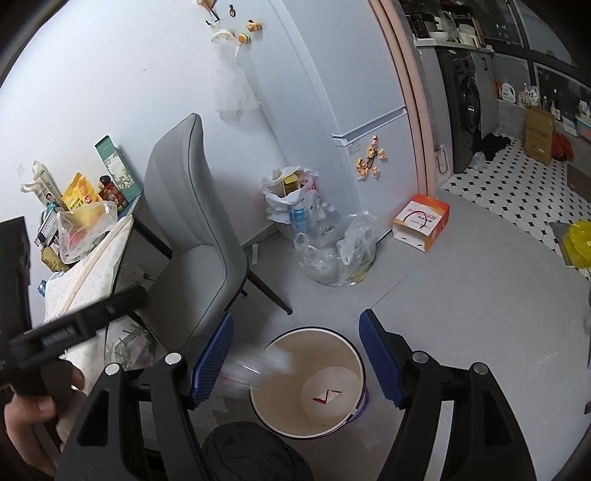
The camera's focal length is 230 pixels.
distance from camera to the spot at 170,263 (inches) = 34.2
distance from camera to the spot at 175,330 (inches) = 23.2
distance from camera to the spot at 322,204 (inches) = 42.1
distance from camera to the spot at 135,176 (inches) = 34.0
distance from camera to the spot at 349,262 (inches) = 32.7
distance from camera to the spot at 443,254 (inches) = 34.8
